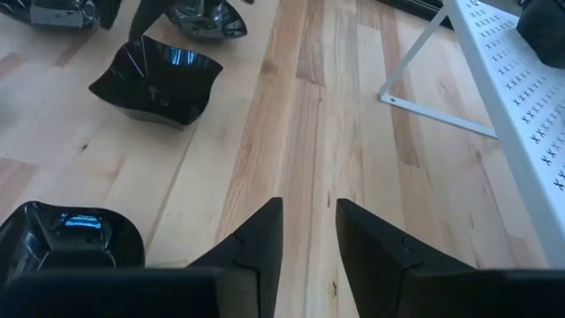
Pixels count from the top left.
How far is the glossy black leaf-shaped mini plate at (155, 82) displaced sideways from the gripper fingers, in meters? Number only. Use signs: + is left. -> 0.134
how far ahead of the gripper tips is the glossy black leaf-shaped mini plate at (155, 82) along its axis
Use meters. Number only. -> 0.186
What up/down adjustment of the end effector, in its own frame, centers it on the glossy black leaf-shaped mini plate at (155, 82), in meters? Number only. Positive means up. -> 0.030
